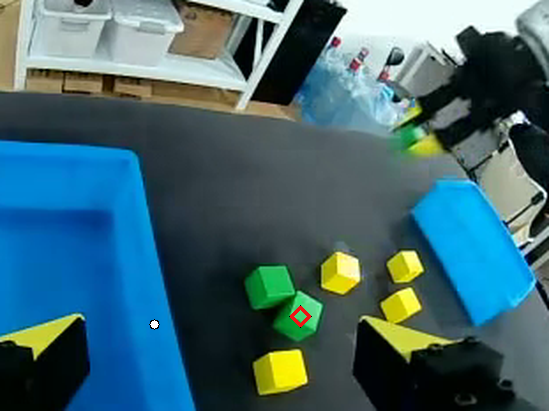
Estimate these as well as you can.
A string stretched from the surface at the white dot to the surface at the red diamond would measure 14.2 centimeters.
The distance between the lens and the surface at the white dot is 21.4 centimeters.
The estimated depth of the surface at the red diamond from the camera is 31.4 centimeters.
